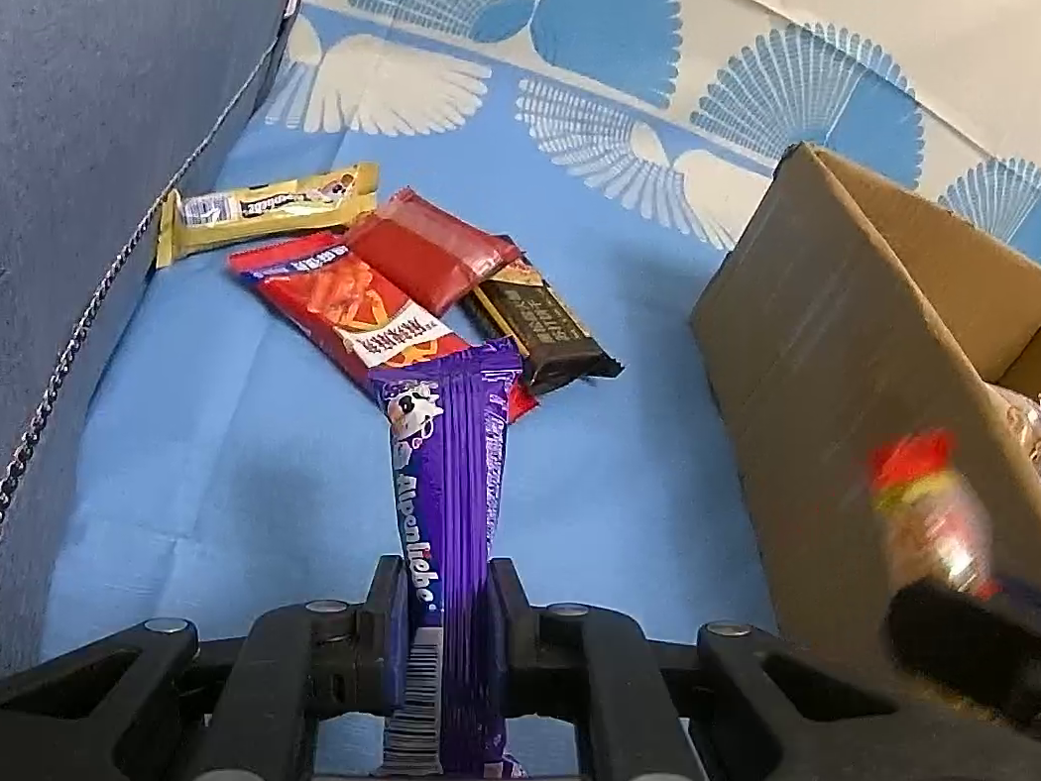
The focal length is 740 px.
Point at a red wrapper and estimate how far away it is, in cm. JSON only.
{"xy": [436, 247], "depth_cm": 36.1}
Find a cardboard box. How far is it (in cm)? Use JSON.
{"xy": [798, 371], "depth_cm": 31.1}
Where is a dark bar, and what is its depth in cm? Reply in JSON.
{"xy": [545, 331], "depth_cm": 34.5}
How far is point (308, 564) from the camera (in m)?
0.241
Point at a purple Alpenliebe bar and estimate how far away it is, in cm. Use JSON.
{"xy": [446, 490], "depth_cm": 15.2}
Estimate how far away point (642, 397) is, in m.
0.363
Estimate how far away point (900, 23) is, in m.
0.547
